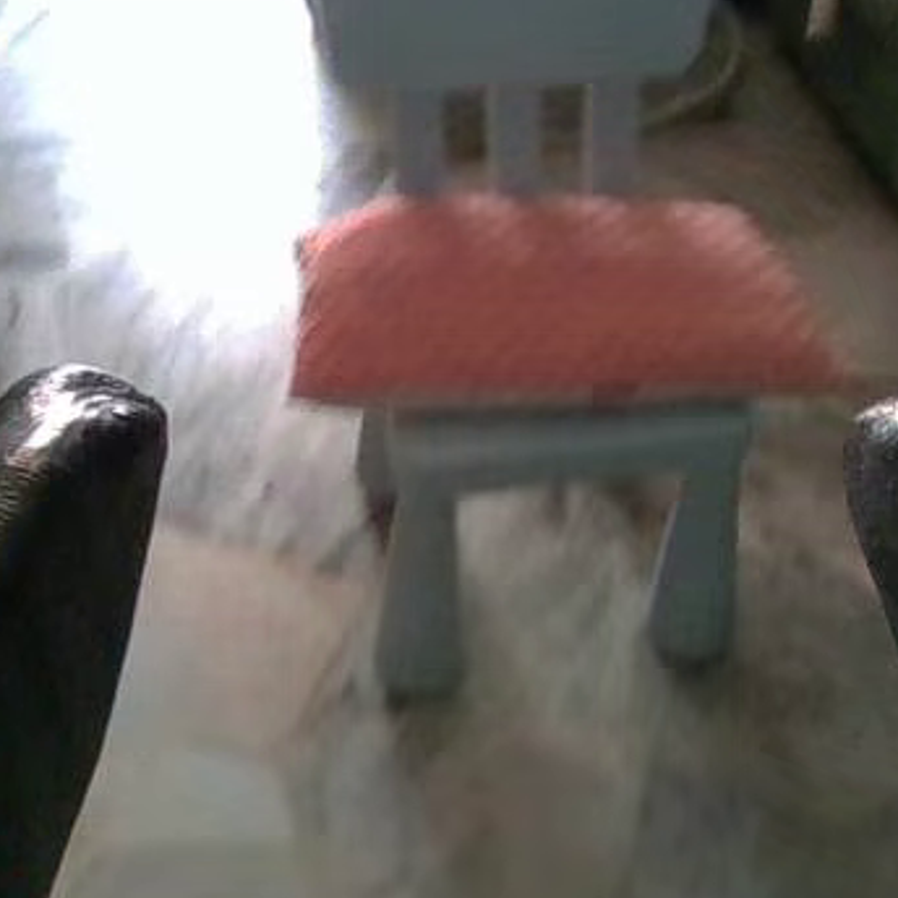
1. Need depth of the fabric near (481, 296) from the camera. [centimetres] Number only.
83.1
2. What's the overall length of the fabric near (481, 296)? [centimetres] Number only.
39.2
